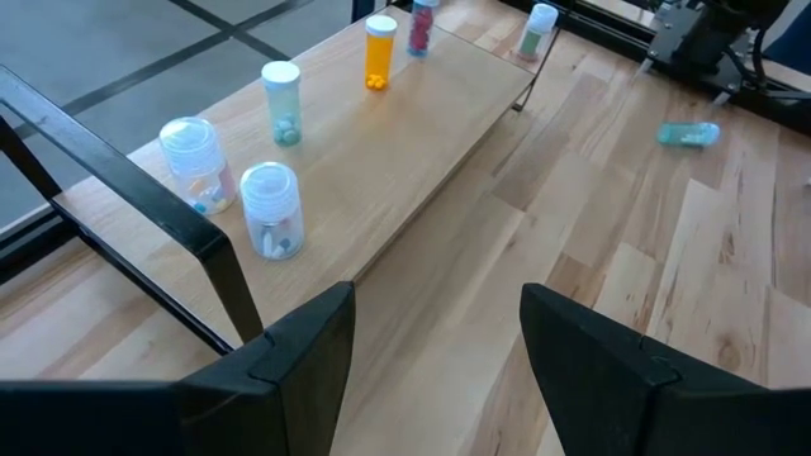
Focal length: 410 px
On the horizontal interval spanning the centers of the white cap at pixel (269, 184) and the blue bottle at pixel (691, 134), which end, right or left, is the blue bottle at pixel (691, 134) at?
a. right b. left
a
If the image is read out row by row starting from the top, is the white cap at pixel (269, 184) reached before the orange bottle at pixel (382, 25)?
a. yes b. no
b
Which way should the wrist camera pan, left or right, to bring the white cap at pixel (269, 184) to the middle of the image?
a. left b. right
a
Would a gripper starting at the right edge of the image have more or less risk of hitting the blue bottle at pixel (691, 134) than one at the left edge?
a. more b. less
a
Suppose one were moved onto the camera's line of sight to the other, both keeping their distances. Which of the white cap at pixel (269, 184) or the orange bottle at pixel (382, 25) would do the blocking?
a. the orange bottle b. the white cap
b
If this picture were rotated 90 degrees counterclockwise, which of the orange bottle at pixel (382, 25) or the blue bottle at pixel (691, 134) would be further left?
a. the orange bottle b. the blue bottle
a
